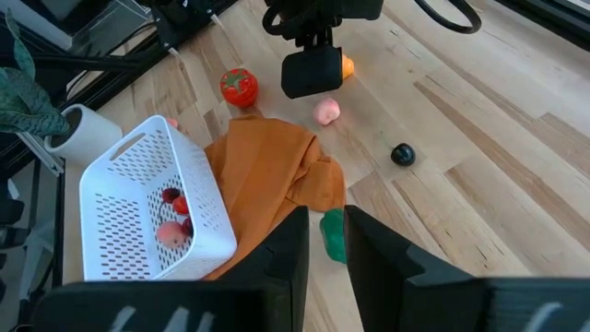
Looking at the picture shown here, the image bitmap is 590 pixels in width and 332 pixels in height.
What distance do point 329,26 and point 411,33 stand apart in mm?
153

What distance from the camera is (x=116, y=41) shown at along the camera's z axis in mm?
2664

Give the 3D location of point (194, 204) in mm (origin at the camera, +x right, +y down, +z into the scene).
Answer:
(-109, 39, 306)

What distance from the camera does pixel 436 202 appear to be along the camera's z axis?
29.4 cm

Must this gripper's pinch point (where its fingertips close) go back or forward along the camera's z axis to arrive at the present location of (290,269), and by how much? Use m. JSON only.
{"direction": "back", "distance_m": 0.047}

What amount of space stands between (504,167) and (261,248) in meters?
0.295

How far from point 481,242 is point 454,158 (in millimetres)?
86

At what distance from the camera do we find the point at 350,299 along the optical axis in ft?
0.948

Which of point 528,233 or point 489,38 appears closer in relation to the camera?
point 528,233

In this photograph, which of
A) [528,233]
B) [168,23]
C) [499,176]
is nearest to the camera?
[528,233]

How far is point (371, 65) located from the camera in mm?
395

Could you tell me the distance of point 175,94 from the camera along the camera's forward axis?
0.543 meters

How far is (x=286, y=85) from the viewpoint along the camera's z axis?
0.305m

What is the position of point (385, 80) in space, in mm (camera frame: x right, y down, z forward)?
(107, -108, 376)

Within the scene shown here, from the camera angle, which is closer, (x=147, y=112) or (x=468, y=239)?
(x=468, y=239)

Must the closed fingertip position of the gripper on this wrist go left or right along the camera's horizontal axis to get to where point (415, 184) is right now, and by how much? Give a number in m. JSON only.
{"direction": "right", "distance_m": 0.108}

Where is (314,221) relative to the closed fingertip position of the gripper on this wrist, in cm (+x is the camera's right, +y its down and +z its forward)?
(0.5, 4.4, 22.7)

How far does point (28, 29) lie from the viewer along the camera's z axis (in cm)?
247.4

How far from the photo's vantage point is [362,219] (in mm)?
90

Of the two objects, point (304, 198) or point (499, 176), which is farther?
point (304, 198)

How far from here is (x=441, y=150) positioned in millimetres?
314

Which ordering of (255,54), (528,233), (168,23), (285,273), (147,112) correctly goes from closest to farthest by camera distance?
(285,273) → (528,233) → (255,54) → (147,112) → (168,23)

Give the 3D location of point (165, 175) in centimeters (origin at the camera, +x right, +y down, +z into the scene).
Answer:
(-20.1, 1.4, 44.1)

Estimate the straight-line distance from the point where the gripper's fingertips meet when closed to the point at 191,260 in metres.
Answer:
0.224

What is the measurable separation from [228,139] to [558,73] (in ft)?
1.222

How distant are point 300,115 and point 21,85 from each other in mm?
394

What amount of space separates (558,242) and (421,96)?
0.191 meters
